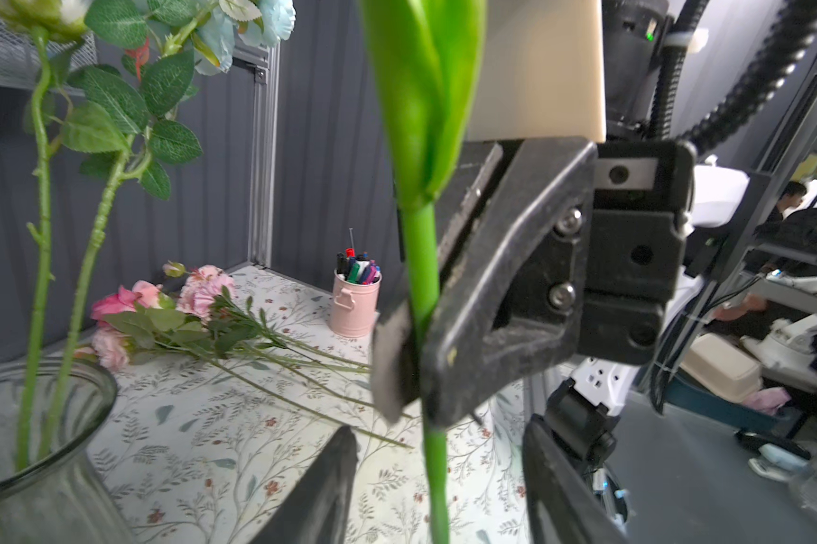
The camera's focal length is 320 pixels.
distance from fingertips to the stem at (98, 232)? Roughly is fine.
27 centimetres.

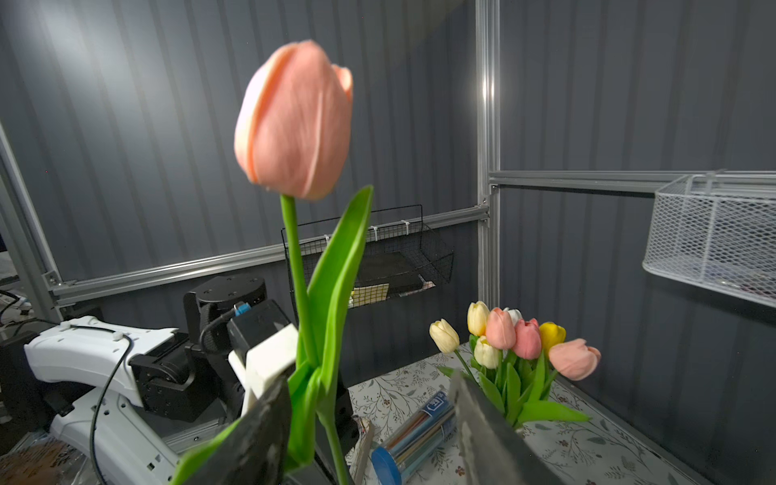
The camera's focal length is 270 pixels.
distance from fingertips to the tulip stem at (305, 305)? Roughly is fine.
5 centimetres.

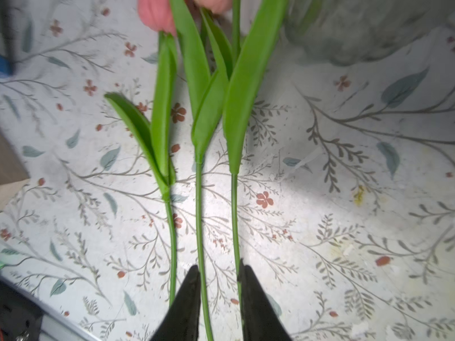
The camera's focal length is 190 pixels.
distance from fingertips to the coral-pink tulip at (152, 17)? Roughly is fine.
16 centimetres.

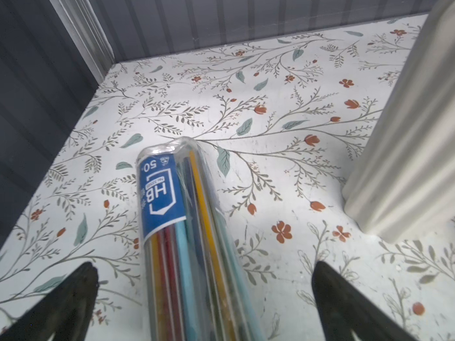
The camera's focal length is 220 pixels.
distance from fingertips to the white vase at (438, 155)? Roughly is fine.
12 centimetres.

